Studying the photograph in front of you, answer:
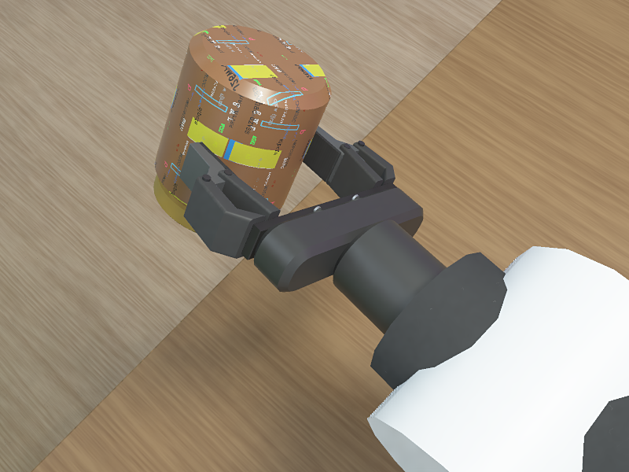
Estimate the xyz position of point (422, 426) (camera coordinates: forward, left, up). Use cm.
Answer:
(30.8, -4.6, -8.2)

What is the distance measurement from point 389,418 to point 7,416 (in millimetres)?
1229

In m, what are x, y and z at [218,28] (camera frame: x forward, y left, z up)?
(0.423, 0.056, 0.122)

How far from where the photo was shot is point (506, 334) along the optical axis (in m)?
0.322

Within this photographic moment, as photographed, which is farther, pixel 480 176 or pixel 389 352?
pixel 480 176

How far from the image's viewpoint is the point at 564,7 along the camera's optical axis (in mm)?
753

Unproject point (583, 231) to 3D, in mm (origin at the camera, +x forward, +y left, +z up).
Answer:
(641, -240, 4)

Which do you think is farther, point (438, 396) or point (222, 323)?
point (222, 323)

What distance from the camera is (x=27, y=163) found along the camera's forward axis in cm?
160.2

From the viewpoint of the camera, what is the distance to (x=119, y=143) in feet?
5.271

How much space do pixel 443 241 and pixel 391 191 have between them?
0.230 metres

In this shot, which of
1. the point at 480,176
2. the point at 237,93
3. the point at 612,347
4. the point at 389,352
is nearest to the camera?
the point at 612,347

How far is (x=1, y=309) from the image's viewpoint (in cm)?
145.3

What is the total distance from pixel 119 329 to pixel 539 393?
1.217 m

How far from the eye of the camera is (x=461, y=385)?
31.4cm

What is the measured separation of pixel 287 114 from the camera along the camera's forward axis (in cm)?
39.3

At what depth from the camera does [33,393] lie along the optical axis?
4.499 feet

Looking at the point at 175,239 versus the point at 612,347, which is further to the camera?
the point at 175,239

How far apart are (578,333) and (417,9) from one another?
152.0 centimetres

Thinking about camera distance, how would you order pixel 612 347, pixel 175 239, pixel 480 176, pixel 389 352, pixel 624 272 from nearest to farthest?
1. pixel 612 347
2. pixel 389 352
3. pixel 624 272
4. pixel 480 176
5. pixel 175 239

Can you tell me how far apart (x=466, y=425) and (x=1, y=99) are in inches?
64.96

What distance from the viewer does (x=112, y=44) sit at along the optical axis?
5.688 feet

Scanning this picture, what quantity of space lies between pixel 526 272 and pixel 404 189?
0.332m
